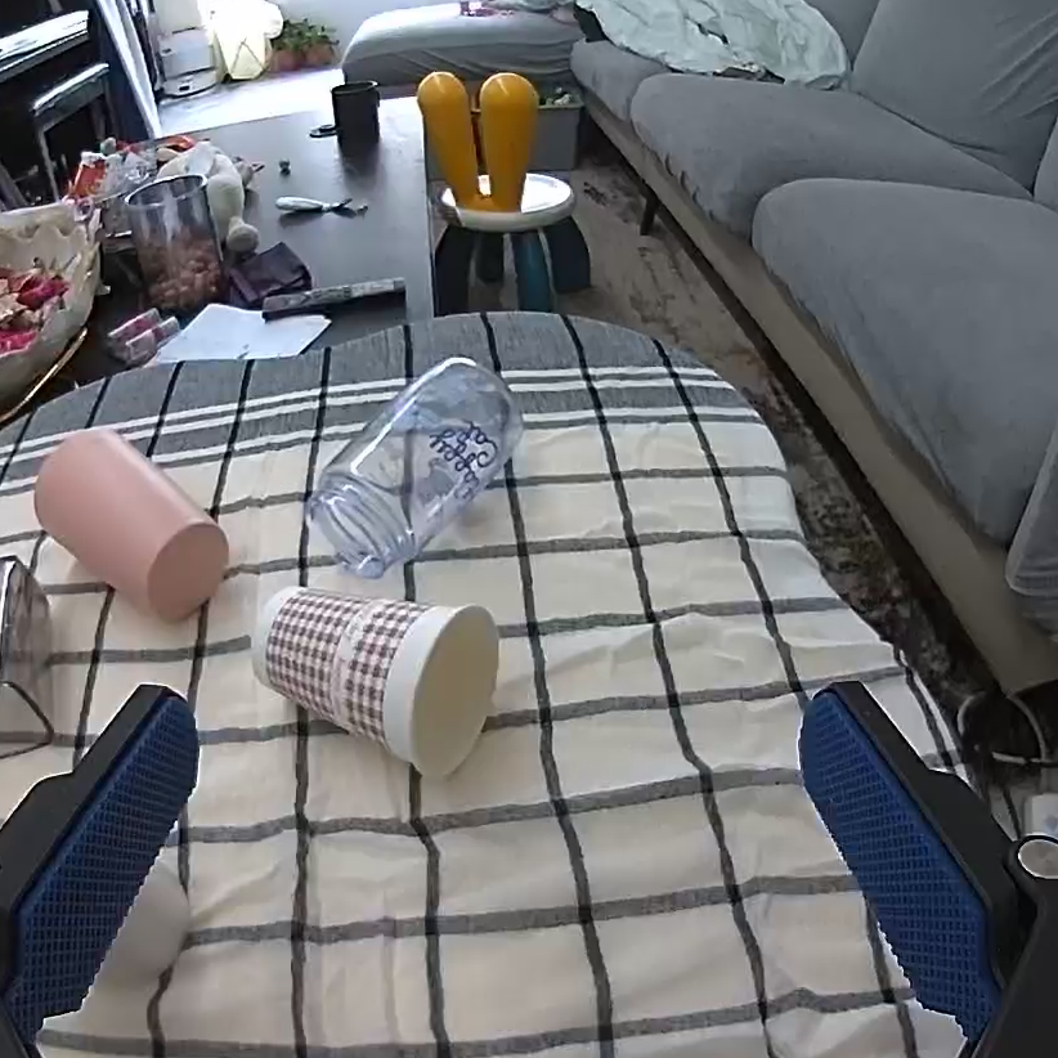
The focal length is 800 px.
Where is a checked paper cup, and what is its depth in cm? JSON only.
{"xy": [397, 671], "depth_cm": 29.2}
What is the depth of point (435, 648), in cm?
29.5
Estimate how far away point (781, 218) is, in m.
1.060
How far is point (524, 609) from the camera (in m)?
0.393
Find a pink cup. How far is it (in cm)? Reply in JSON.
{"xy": [111, 509], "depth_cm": 37.7}
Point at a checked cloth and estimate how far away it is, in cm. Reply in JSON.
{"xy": [583, 996], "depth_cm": 24.4}
